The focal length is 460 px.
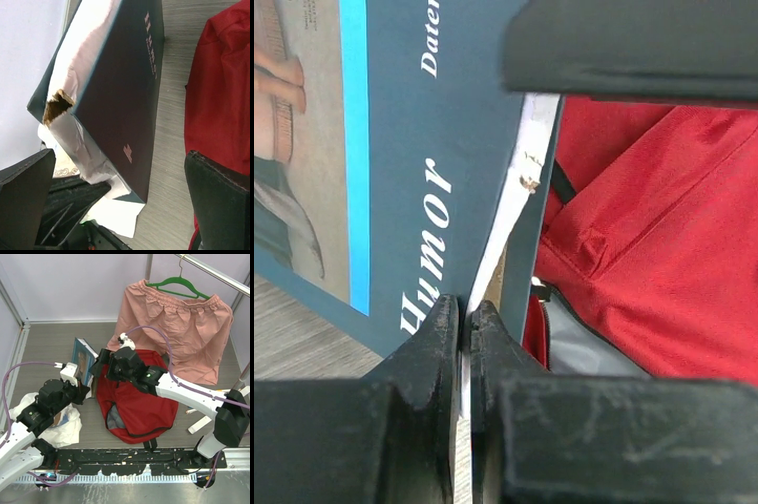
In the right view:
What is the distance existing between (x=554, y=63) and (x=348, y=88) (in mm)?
81

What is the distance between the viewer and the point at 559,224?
266 mm

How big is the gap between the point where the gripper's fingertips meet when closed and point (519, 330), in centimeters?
2.0

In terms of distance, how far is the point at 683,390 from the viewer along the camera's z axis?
0.035 m

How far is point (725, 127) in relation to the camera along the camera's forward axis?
333 millimetres

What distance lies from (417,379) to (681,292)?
25.4 cm

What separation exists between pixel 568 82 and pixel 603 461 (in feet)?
0.222

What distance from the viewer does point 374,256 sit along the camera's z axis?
6.33 inches

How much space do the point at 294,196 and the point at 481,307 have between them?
9.7 cm

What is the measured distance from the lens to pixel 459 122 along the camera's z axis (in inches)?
4.75

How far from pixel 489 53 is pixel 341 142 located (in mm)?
64

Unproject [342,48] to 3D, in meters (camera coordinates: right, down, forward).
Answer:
(-0.049, -0.061, 0.132)

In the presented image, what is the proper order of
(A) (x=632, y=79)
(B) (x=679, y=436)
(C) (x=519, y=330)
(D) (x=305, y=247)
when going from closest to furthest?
(B) (x=679, y=436), (A) (x=632, y=79), (C) (x=519, y=330), (D) (x=305, y=247)

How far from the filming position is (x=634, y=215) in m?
0.294

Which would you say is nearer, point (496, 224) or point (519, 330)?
point (496, 224)

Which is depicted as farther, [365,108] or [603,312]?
[603,312]

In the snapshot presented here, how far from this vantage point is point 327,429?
0.031m

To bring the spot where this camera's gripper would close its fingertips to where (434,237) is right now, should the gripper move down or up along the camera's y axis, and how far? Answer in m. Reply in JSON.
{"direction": "up", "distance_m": 0.023}

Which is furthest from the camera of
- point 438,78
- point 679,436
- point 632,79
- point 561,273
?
point 561,273

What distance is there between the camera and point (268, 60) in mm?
150

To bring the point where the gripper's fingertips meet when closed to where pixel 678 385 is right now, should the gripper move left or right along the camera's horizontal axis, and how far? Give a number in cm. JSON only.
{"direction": "right", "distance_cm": 2.8}

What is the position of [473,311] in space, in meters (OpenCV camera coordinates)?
(-0.009, 0.017, 0.128)

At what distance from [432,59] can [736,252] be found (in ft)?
0.922

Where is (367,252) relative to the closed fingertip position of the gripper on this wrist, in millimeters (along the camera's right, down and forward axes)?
(-37, -19, 14)

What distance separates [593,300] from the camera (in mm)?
289

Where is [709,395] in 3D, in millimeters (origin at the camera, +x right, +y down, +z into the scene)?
(15, 11, 35)
